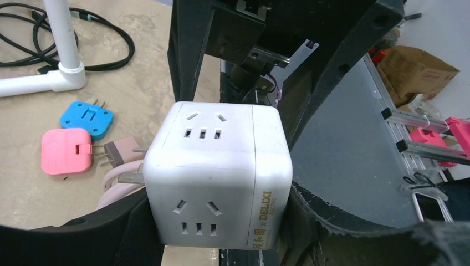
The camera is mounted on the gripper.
Q1. Looking at the plug near (218, 163), how wide is it? Answer in cm.
A1. 5.6cm

